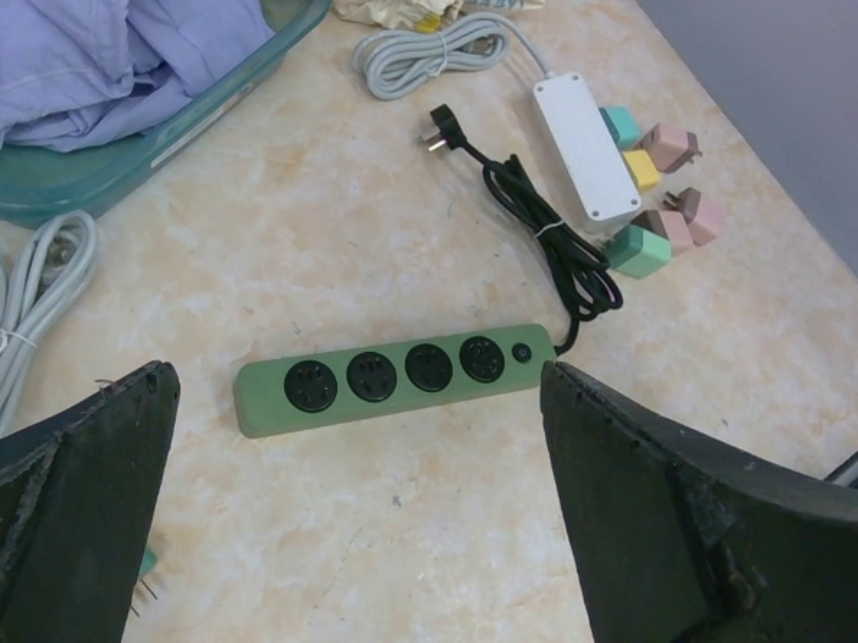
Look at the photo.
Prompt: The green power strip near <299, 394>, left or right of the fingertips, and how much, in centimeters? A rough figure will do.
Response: left 4

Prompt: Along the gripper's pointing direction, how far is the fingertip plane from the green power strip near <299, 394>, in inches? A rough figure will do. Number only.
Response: 5

